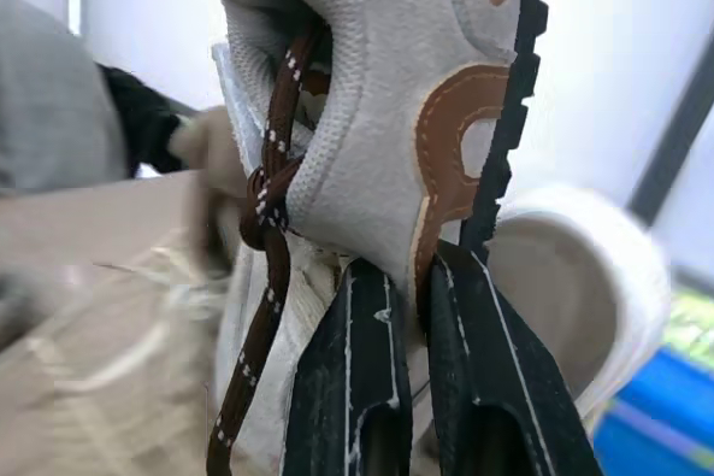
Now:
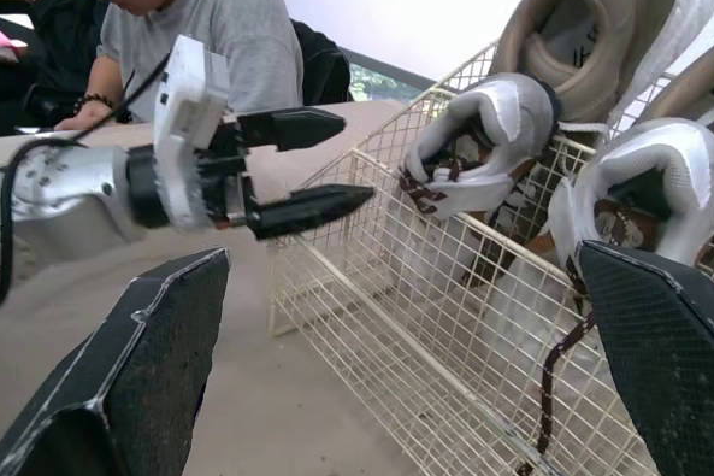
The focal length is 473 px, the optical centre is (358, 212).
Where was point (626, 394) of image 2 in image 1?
on the gripper
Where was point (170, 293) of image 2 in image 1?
on the gripper
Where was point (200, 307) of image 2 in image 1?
on the gripper
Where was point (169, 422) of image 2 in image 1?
on the gripper
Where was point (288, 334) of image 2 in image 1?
out of view
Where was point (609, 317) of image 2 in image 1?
on the gripper
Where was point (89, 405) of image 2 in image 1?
on the gripper
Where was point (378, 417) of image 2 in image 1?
out of view
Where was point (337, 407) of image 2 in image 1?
out of view
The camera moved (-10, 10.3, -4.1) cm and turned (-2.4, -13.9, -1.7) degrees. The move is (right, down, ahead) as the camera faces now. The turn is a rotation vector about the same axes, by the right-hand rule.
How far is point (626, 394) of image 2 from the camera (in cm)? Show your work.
Match in image 1: it moves with the camera, so can't triangulate
Depth ~ 8.3 cm
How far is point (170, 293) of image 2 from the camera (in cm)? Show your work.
Match in image 1: it moves with the camera, so can't triangulate
Depth ~ 7.5 cm
